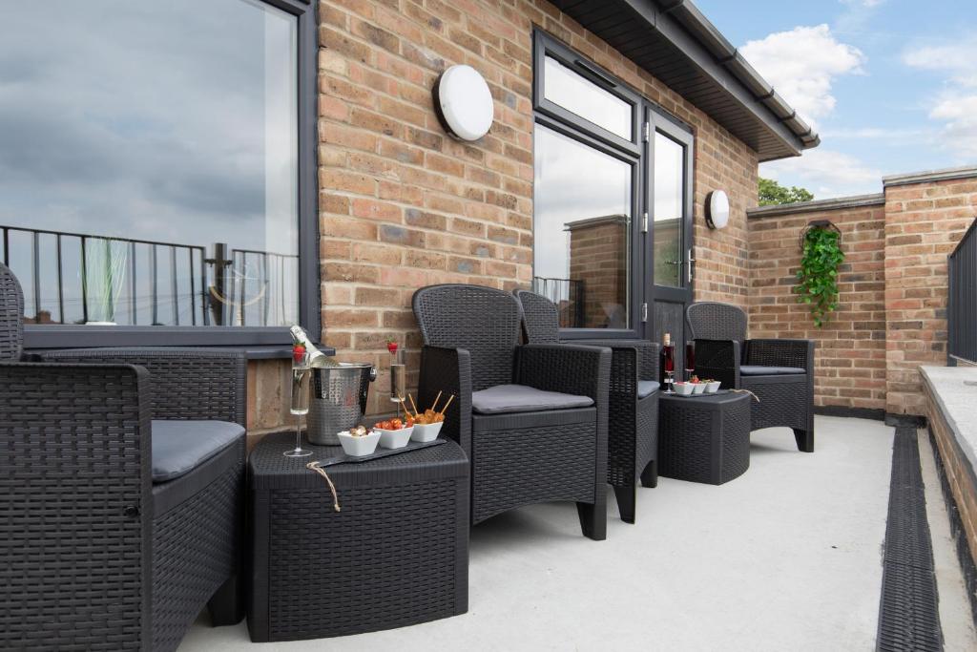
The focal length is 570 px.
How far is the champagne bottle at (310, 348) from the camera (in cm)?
179.3
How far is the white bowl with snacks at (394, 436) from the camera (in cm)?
174.2
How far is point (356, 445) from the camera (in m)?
1.629
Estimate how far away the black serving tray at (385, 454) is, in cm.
164.6
